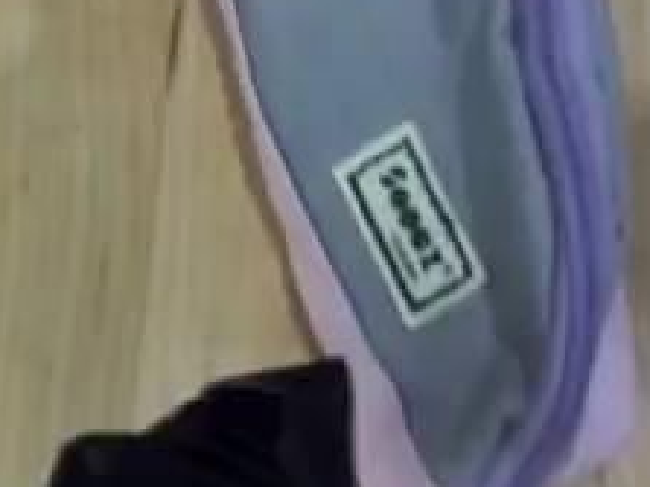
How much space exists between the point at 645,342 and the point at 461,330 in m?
0.080

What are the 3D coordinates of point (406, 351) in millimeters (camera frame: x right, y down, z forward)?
(17, 23, 221)

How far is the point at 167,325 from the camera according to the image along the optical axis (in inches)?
10.35

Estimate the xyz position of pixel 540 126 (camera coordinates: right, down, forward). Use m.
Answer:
(0.041, -0.022, 0.200)

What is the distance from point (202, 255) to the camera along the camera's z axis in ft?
0.890

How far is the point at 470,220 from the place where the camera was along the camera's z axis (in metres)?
0.210

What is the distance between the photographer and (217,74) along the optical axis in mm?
294

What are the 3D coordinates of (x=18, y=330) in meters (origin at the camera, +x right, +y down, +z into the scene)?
(-0.075, 0.022, 0.260)

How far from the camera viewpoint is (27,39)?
0.294m

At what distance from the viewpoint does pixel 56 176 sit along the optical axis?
278mm

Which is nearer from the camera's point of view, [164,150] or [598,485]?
[598,485]

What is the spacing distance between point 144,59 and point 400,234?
0.110 meters

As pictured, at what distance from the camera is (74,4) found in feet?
0.983

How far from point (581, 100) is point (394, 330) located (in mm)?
62

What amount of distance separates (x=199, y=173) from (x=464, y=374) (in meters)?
0.102

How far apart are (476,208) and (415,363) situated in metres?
0.036

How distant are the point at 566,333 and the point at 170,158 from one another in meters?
0.129

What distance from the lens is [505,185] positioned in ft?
0.655

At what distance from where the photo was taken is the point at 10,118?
0.283 metres
